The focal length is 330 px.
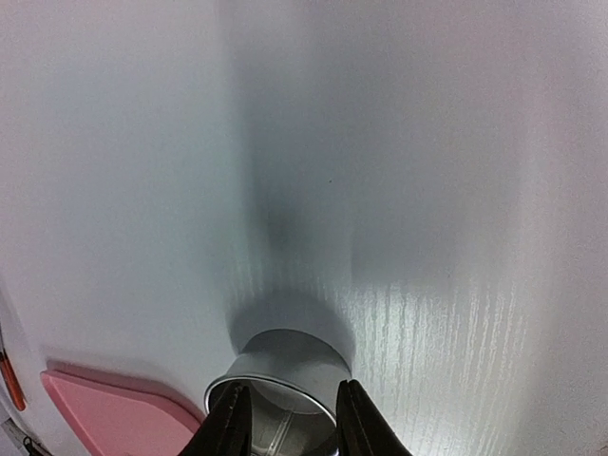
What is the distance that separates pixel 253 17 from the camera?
0.11 m

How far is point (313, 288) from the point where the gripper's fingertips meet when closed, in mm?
47

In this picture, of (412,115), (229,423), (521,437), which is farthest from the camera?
(521,437)

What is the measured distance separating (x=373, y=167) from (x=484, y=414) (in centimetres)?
13.2

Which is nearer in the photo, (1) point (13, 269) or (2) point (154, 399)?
(2) point (154, 399)

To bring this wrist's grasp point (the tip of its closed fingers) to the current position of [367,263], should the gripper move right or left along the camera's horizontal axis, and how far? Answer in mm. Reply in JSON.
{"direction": "right", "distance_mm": 24}

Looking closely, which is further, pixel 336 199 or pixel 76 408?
pixel 76 408

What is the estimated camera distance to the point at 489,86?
9.1cm

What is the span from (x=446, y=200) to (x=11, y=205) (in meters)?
0.30

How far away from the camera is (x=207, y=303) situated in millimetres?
151

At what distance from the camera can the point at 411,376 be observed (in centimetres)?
13.1

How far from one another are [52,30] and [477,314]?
27.5 centimetres

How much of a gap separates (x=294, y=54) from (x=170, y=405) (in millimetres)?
213

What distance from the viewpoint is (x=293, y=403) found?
0.461 feet

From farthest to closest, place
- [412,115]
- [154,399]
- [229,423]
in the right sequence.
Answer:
[154,399] → [412,115] → [229,423]

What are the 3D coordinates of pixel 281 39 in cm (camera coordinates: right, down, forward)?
(-0.6, -7.0, 10.7)

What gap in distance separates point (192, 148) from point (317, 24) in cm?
7.1

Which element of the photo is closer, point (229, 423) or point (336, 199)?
point (229, 423)

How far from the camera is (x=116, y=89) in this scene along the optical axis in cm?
13.4

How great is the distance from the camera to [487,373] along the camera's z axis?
0.12 m

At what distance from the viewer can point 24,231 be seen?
19.6 centimetres

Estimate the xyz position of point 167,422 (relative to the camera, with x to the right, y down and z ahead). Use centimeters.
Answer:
(-9.5, 14.2, 20.0)

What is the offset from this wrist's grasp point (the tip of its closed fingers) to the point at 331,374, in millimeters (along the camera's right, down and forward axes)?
(12, 8, 30)

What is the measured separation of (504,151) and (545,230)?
0.03 metres

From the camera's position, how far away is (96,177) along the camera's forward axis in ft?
0.50

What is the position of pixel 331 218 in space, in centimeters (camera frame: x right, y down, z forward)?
(1.3, -0.4, 12.2)

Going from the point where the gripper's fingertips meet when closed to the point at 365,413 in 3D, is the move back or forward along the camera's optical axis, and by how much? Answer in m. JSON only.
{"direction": "back", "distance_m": 0.022}
